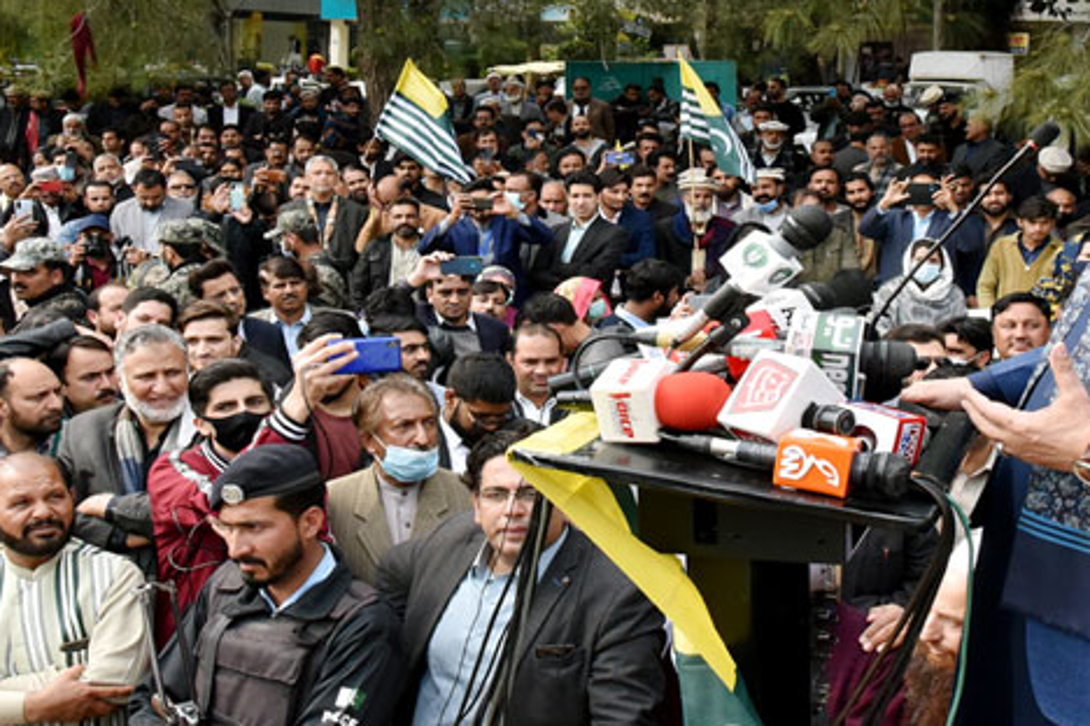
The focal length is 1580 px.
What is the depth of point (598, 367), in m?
2.121
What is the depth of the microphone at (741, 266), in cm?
199.7
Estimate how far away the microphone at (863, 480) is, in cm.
166.0
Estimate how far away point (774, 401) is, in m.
1.762
